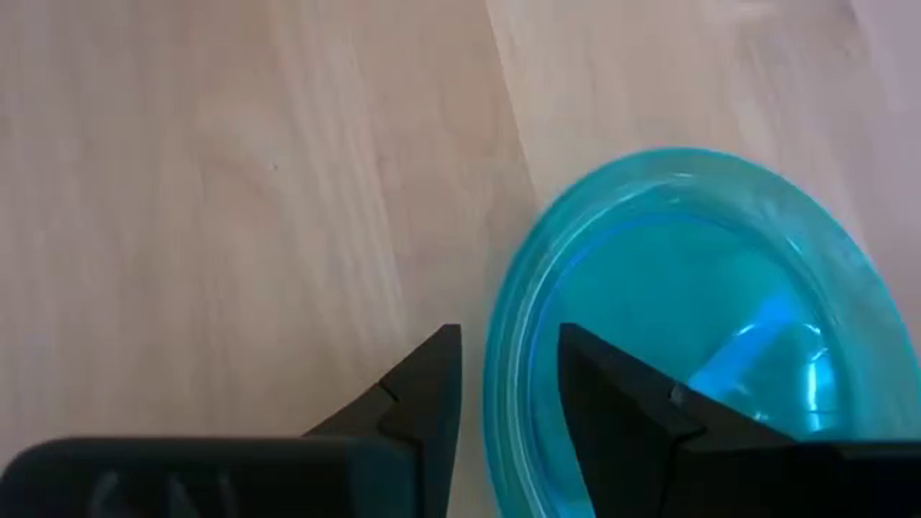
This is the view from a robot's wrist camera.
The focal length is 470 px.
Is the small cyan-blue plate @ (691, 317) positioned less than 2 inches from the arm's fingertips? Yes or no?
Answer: no
